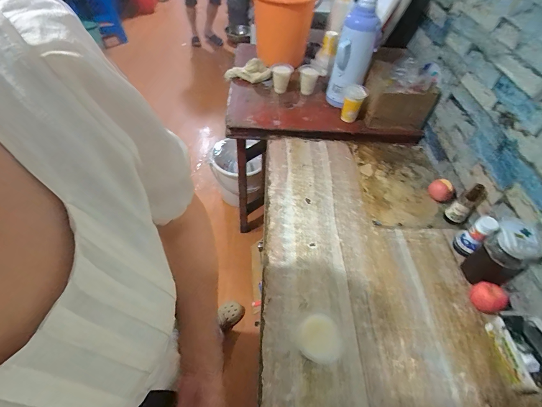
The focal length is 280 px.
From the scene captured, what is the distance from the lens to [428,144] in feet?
3.23

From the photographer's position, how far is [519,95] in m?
0.65

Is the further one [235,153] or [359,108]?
[235,153]

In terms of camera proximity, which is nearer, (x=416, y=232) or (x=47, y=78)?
(x=47, y=78)

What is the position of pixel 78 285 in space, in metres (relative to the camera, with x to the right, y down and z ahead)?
(-0.135, 0.057, 0.200)

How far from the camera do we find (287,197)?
33.05 inches

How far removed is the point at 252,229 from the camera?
157.3 centimetres

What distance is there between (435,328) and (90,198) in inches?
27.54

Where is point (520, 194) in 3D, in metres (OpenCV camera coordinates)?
(0.565, -0.020, 0.635)

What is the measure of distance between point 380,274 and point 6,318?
69.0cm

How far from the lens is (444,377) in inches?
22.19

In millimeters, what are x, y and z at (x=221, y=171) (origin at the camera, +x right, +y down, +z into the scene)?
(-266, -172, 1511)

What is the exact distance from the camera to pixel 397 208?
839 millimetres

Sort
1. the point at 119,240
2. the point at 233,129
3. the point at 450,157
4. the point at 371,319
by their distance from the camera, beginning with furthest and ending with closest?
the point at 233,129 → the point at 450,157 → the point at 371,319 → the point at 119,240

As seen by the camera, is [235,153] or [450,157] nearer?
[450,157]

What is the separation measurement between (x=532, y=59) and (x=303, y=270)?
2.297 feet

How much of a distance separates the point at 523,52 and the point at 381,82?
0.50 metres

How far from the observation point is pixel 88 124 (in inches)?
8.00

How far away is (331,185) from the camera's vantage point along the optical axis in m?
0.89

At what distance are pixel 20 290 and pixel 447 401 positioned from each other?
0.69 m

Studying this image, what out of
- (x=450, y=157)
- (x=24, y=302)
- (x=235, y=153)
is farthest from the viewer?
(x=235, y=153)

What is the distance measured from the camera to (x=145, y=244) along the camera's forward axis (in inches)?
9.87

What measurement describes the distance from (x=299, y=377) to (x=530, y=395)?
41.5 cm
